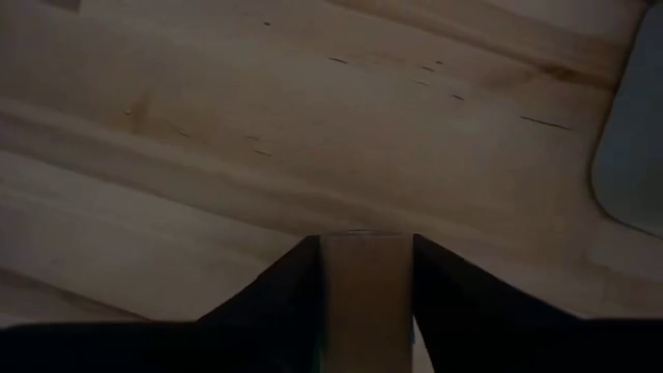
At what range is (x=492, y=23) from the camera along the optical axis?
0.549ft

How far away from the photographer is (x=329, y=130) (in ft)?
0.53

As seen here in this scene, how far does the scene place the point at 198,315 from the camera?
157 mm

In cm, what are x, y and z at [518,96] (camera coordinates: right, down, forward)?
(9.3, -4.7, 16.9)

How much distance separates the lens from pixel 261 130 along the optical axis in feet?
0.52

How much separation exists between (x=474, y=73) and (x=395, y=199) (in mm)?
75

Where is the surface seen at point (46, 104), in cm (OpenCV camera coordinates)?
(-13.1, -3.9, 15.1)

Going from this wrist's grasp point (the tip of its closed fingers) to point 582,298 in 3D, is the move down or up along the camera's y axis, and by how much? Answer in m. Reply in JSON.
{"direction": "down", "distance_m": 0.037}

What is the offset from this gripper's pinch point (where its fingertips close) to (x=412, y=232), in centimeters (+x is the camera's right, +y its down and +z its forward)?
(2.9, 0.2, 5.5)

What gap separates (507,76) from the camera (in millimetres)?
168

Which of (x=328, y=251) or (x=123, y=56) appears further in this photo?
(x=123, y=56)

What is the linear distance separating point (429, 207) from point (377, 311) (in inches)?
3.41

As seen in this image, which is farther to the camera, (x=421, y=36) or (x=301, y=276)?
(x=421, y=36)

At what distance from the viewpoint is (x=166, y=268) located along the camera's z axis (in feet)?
0.51

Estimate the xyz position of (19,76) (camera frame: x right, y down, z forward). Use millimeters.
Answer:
(-142, -51, 150)

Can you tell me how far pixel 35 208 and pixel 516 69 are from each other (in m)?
0.24

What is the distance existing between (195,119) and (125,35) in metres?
0.05

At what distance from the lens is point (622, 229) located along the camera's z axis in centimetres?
17.3

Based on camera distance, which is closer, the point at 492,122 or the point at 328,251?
the point at 328,251

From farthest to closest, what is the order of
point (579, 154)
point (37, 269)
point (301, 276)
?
point (579, 154) → point (37, 269) → point (301, 276)

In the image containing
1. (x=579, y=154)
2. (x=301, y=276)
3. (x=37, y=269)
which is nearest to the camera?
(x=301, y=276)

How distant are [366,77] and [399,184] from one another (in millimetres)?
55

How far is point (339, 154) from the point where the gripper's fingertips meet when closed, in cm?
6.4

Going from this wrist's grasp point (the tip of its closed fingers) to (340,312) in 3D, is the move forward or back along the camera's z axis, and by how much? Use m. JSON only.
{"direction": "back", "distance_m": 0.021}

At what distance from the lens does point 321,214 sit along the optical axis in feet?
0.53

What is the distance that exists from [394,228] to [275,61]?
0.10 m

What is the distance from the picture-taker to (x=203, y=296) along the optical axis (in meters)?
0.16
